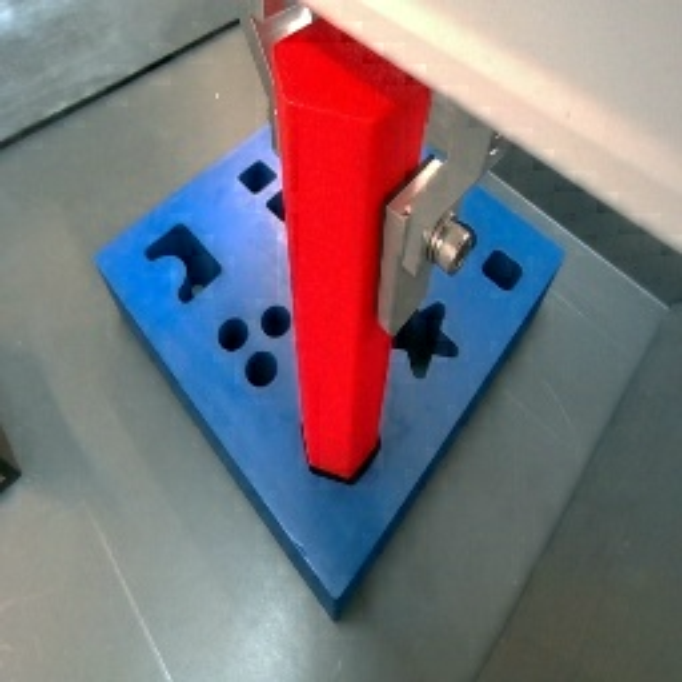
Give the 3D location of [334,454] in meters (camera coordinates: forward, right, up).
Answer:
(0.194, 0.000, -0.040)

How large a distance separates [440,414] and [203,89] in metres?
0.379

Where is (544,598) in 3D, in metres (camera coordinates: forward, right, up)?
(0.219, 0.112, -0.103)

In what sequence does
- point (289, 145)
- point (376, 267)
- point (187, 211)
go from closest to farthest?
point (289, 145) → point (376, 267) → point (187, 211)

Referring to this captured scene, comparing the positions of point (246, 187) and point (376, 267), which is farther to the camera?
point (246, 187)

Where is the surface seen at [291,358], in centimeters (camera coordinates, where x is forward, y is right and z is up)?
(24.2, -2.4, -0.8)

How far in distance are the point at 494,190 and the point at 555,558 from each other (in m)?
0.246

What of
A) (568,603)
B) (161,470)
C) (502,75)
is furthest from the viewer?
(161,470)

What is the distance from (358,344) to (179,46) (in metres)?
0.459

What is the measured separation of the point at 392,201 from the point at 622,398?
10.31 inches

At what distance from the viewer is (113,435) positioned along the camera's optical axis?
27.4 centimetres

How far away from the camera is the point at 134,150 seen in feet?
1.320

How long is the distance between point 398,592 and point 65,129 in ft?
1.471

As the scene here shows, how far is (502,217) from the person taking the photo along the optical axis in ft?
0.963

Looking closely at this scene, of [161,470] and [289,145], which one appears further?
[161,470]

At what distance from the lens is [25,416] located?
0.279 meters

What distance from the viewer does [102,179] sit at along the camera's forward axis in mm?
384

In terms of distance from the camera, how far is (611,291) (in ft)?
1.081

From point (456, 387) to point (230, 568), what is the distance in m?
0.151

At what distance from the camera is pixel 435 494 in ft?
0.846

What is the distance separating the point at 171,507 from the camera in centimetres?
25.4

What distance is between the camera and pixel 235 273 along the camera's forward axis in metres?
0.270

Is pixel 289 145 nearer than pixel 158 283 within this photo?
Yes
